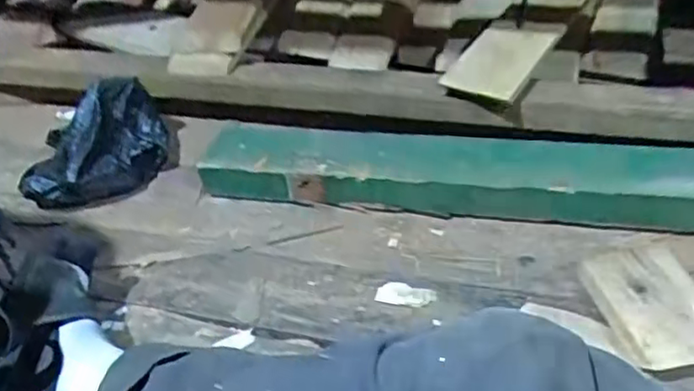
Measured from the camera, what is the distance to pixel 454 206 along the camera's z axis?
2.862 ft

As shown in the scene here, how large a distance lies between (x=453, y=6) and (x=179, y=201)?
0.634 metres

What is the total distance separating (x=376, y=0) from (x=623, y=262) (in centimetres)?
71.4

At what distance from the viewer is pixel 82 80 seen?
1.170 metres

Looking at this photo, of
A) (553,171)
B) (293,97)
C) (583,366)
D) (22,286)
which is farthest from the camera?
(293,97)

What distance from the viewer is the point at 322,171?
901mm

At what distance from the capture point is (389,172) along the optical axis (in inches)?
34.31

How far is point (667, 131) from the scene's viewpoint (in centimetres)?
87.6

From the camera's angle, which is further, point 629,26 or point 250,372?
point 629,26

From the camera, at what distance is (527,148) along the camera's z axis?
0.881 meters

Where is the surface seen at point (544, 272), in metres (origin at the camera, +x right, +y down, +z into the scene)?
(0.242, 0.095, 0.781)

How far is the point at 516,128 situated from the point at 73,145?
0.653 m

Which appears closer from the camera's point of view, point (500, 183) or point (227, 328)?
point (227, 328)

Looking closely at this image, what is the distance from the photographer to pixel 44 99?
1261 mm

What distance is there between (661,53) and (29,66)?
1.139 metres

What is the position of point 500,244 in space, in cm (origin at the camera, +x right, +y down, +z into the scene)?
(19.8, 6.3, 83.0)

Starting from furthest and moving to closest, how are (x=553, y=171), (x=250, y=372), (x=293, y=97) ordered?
(x=293, y=97)
(x=553, y=171)
(x=250, y=372)

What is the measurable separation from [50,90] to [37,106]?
38 mm

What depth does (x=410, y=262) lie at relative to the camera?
2.708ft

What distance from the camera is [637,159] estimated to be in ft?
2.729

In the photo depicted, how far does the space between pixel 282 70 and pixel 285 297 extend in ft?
1.382

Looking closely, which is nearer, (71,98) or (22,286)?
(22,286)

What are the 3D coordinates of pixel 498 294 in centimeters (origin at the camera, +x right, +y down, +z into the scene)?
(18.0, 11.8, 76.0)
